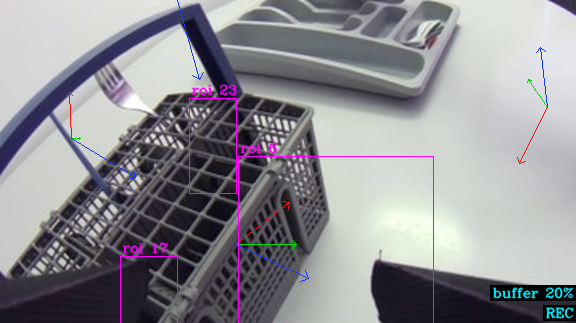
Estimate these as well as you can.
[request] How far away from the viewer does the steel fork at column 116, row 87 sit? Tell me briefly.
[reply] About 0.283 metres from the camera.
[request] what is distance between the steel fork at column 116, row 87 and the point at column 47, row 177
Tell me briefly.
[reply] Straight line: 0.330 metres.
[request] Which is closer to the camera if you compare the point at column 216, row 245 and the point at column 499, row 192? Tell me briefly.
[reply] The point at column 216, row 245 is in front.
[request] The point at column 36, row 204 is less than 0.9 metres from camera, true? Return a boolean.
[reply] True
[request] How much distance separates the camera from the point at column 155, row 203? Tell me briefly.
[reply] Looks like 0.218 metres.
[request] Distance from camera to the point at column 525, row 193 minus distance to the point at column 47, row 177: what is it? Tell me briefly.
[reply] Roughly -0.196 metres.
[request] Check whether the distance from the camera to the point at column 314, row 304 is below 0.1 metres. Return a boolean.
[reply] False
